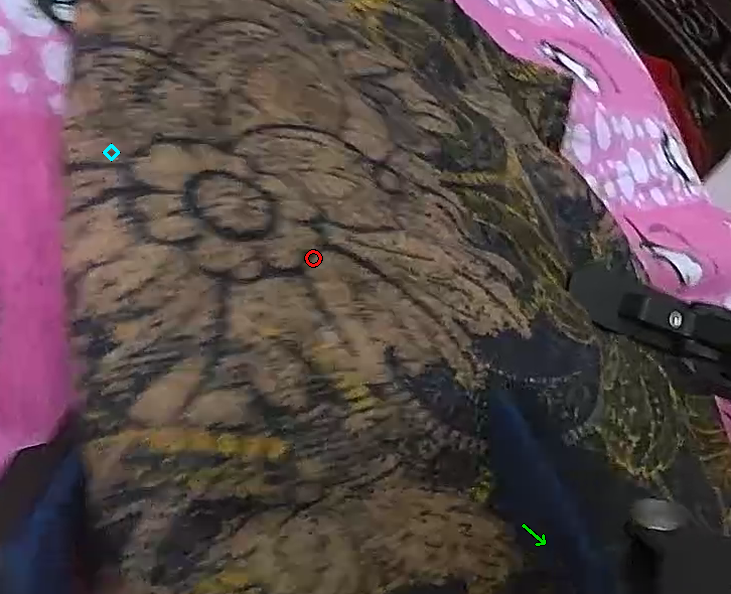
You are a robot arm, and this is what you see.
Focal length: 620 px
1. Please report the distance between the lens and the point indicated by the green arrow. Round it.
9 cm
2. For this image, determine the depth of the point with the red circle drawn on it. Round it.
12 cm
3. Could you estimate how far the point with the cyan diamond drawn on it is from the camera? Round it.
11 cm
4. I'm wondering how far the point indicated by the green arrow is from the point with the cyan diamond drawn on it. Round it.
10 cm
